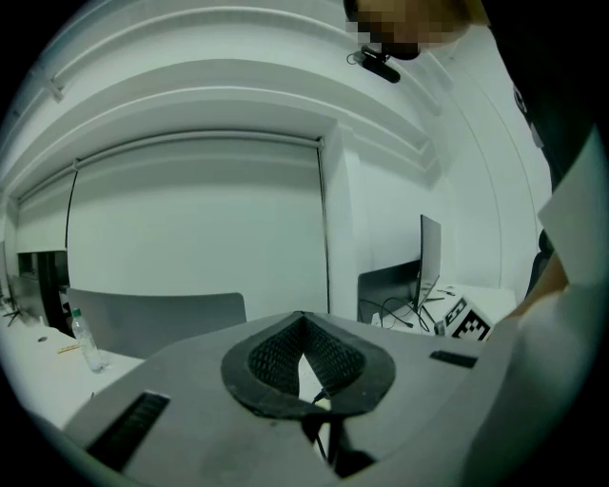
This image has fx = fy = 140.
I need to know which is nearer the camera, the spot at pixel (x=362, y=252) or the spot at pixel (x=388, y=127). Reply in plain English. The spot at pixel (x=362, y=252) is closer to the camera.
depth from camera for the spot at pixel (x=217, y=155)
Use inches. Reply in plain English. I'd say 23.8 inches.
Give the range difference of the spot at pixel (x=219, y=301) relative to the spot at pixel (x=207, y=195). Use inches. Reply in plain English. Approximately -9.0 inches.
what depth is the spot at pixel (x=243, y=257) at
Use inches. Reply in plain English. 25.4 inches.
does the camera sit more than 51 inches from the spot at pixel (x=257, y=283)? no
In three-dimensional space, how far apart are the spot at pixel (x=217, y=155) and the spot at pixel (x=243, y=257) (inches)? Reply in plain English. It's about 21.3 inches.
